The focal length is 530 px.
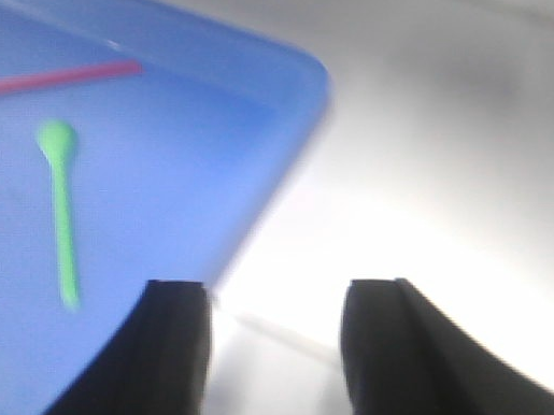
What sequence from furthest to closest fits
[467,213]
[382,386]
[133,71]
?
[133,71] > [467,213] > [382,386]

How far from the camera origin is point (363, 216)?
10.63 inches

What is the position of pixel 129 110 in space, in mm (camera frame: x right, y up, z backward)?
(-84, 56, -302)

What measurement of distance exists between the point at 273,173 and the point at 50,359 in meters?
0.12

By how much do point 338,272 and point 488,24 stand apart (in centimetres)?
29.4

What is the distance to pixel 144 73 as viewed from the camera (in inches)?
12.90

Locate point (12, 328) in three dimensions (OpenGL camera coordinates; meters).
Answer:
(-0.099, -0.045, -0.205)

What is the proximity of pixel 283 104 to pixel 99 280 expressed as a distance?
0.15m

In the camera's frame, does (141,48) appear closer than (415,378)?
No

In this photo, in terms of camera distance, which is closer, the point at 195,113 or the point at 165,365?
the point at 165,365

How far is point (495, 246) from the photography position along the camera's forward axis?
26.6cm

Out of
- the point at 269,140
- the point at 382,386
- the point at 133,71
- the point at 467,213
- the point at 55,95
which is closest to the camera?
the point at 382,386

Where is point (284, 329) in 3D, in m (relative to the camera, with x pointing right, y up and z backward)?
(0.003, -0.051, -0.225)

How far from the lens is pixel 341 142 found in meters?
0.31

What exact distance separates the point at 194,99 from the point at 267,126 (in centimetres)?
4.9

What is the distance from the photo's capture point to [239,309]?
228 millimetres

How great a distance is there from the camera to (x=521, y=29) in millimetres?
428

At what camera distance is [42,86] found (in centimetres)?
30.6

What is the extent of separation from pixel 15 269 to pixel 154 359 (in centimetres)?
16.1

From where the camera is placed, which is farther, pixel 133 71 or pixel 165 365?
pixel 133 71

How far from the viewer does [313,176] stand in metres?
0.28

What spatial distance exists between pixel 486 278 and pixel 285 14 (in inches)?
9.78

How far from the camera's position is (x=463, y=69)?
0.38 m
